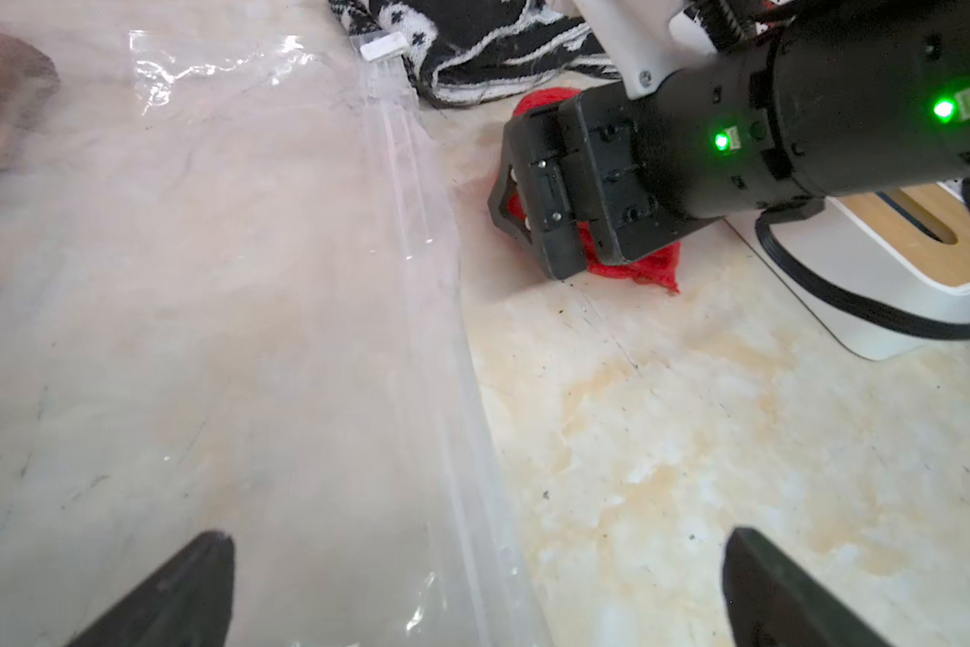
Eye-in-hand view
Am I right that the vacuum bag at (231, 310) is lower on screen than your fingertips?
Nope
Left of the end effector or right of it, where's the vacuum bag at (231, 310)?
Left
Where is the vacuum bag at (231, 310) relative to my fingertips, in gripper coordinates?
Left 11.4 centimetres, down 3.6 centimetres, forward 14.4 centimetres
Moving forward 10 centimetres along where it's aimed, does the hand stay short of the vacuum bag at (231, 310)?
Yep
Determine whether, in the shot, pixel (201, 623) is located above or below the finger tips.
Below
